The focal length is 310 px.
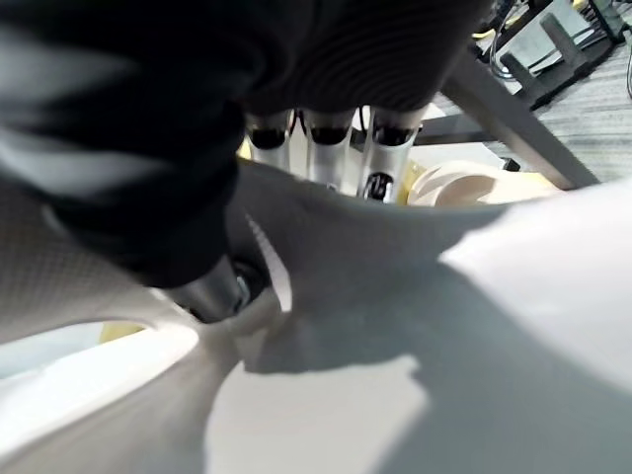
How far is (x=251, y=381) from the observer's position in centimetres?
10.4

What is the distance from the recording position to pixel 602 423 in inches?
2.99

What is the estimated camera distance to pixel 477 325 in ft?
0.350

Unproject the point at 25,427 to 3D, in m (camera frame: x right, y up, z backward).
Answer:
(-0.098, -0.062, -0.110)

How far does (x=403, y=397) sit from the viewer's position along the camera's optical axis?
89 millimetres

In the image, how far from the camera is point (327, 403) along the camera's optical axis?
3.60 inches

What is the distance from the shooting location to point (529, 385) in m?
0.087

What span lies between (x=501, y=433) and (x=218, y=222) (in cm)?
8.5

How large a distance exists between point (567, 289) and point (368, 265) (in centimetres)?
7.0

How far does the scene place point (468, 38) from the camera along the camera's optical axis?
0.068 meters

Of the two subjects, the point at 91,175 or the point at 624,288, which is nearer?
the point at 91,175

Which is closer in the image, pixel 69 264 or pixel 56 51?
pixel 56 51

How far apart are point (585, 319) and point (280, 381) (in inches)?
4.02

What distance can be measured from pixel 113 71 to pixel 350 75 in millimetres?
49

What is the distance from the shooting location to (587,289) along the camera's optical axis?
0.111m

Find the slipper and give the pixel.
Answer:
[415, 326]

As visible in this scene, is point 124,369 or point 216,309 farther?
point 124,369

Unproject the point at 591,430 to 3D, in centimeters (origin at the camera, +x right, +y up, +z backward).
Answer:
(7.1, -4.3, -7.5)
